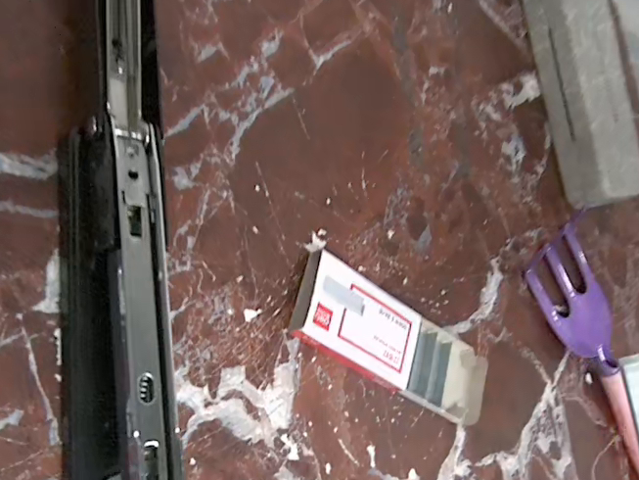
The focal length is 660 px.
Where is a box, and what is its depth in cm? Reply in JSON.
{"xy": [348, 317], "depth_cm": 31.3}
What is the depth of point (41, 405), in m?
0.23
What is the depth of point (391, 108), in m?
0.37
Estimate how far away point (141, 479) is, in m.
0.22
